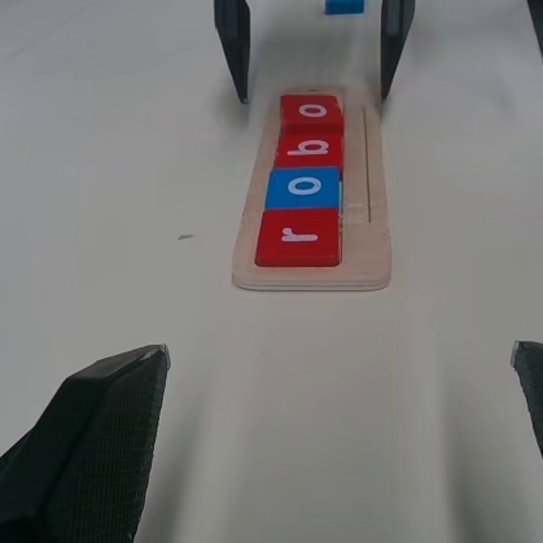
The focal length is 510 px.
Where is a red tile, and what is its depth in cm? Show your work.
Location: (297, 239)
Opposite edges: (259, 237), (340, 237)
Apparent size = 340 − 259 = 81 px
Real size ≈ 3.0 cm
Depth = focal length × real size ÷ apparent size = 510 × 3.0 ÷ 81 = 18.9 cm
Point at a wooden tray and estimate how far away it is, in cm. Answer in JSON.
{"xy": [364, 271], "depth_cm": 18.6}
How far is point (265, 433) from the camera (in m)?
0.15
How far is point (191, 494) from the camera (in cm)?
13.5
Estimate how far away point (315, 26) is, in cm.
35.1
